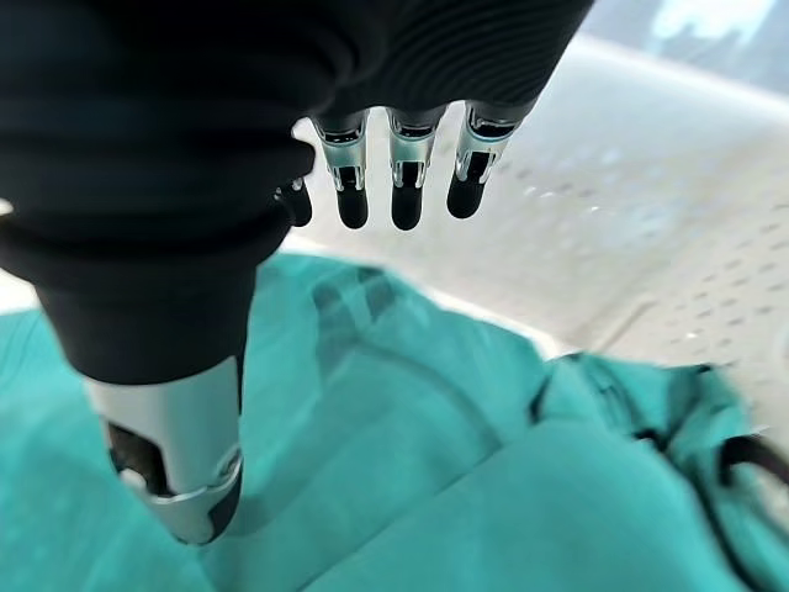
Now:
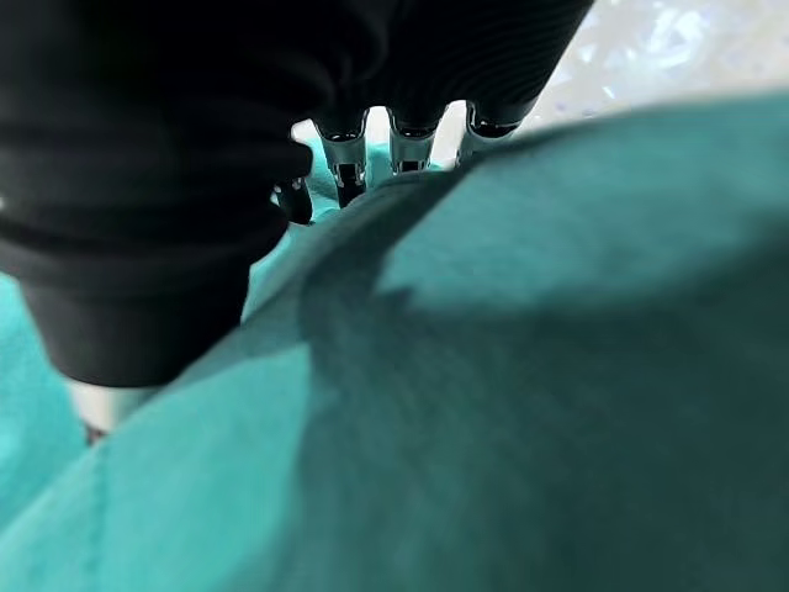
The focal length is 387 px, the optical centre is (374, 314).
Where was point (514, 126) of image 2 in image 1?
on the gripper
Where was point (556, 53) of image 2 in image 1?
on the gripper
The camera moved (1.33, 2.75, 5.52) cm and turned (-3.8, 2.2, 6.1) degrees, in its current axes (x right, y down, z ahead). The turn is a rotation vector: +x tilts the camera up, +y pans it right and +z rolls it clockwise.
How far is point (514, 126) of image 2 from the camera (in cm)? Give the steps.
In image 1: it moves with the camera, so can't triangulate
Depth by eye ≈ 11.8 cm
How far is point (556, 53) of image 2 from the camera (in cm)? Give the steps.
In image 1: it moves with the camera, so can't triangulate
Depth by eye ≈ 8.8 cm
